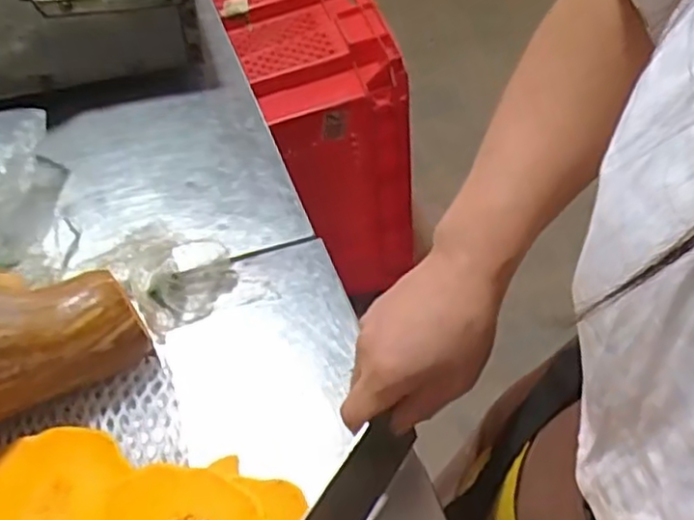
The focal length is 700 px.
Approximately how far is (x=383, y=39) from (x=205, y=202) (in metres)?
0.653

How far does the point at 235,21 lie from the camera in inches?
53.16

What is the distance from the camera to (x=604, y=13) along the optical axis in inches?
15.61

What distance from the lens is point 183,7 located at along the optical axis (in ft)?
2.288

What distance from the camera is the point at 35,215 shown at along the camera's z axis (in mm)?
624

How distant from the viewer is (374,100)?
3.888 ft

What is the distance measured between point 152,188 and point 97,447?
0.275 meters

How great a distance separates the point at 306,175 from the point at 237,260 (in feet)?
2.270

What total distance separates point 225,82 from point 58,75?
0.170 meters

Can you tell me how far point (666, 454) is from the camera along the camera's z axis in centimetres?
21.4

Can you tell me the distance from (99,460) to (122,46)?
1.419 ft

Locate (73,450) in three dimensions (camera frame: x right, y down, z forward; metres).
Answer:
(-0.181, 0.126, 0.454)

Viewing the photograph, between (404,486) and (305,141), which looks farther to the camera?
(305,141)

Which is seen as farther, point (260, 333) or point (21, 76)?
point (21, 76)

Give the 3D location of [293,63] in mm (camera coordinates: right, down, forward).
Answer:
(-92, -337, 1221)

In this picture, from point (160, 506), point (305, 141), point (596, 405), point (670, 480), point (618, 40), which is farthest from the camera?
point (305, 141)

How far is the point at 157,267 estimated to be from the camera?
0.571 metres

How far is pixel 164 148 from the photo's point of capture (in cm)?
69.8

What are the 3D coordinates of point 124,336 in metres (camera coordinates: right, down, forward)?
(-0.158, 0.054, 0.490)

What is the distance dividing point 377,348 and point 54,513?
0.227m

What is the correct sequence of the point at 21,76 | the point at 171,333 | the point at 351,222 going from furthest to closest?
1. the point at 351,222
2. the point at 21,76
3. the point at 171,333

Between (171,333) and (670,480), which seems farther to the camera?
(171,333)

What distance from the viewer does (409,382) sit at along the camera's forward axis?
391 mm
